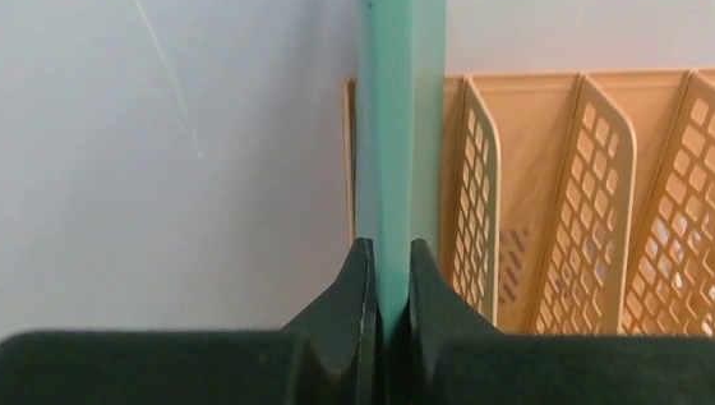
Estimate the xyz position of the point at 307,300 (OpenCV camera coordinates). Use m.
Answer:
(-0.040, 0.080, 0.461)

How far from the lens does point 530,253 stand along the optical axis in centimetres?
44.7

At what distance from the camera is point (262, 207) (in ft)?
1.291

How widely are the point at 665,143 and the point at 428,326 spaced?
37.7 cm

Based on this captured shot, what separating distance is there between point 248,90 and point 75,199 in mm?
127

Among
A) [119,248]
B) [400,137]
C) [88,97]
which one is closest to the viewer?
[400,137]

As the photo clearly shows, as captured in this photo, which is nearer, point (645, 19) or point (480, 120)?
point (480, 120)

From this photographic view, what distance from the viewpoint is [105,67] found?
12.25 inches

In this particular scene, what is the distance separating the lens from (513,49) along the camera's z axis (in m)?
0.373

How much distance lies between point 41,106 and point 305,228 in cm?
18.3

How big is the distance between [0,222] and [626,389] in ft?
1.295

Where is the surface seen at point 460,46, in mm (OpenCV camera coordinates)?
(69, -105, 360)

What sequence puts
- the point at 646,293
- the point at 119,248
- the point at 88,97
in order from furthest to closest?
the point at 646,293 > the point at 119,248 > the point at 88,97

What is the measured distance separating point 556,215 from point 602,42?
0.441 ft

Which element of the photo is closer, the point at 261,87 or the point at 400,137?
the point at 400,137

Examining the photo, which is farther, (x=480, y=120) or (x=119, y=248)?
(x=119, y=248)

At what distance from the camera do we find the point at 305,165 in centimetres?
38.1

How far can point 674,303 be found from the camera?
401 mm

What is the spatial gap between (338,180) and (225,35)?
129 millimetres

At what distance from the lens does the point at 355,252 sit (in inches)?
5.11

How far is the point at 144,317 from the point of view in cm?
42.6

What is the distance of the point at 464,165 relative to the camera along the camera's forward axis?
1.202ft

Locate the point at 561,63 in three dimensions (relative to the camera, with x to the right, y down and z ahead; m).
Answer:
(0.151, -0.103, 0.390)
